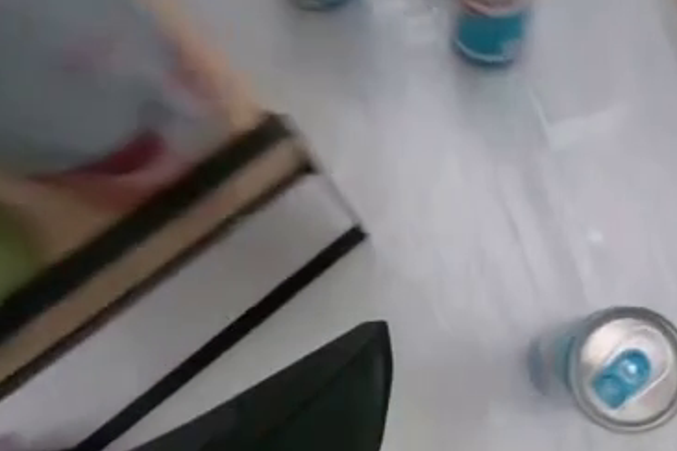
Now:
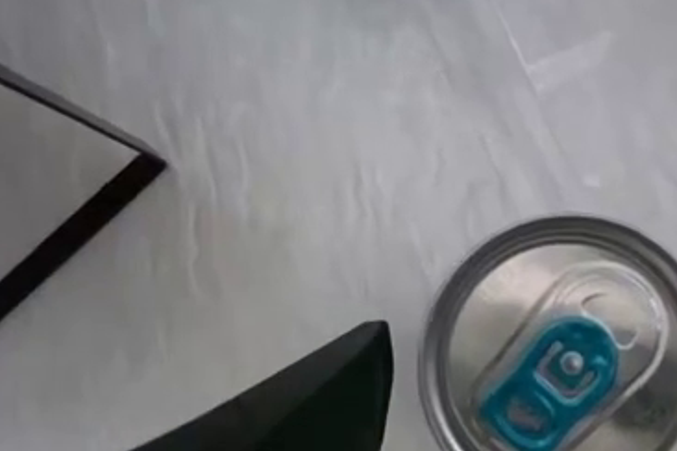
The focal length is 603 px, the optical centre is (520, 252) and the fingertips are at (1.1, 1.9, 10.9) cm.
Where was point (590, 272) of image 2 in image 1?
[640, 331]
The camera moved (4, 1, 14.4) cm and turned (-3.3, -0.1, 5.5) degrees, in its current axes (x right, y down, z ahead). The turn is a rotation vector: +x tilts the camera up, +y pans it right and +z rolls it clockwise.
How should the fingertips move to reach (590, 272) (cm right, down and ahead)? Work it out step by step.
In image 1: (640, 331)
Lens distortion: small
Corrected for the turn = (640, 331) rotated by (3.3, 0.1, -5.5) degrees = (646, 284)
Parallax in x = 646 - 590 = 56 px
Pixels from centre = 646 - 520 = 126 px
Depth = (focal length * move right - pixels from centre * move ahead) / parallax = (603 * 4 - 126 * 14.4) / 56 = (2412 - 1814.4) / 56 = 597.6 / 56 = 10.7 cm
Right of the camera = (x - centre x) * depth / focal length = (590 - 520) * 10.7 / 603 = 1.2 cm
Down from the camera = (y - centre y) * depth / focal length = (272 - 252) * 10.7 / 603 = 0.4 cm
From the fingertips = (right, down, depth) - fingertips = (1.2, 0.4, 10.7) - (1.1, 1.9, 10.9) = (0.1, -1.5, -0.2) cm
If I closed now, would that point be between the fingertips? maybe
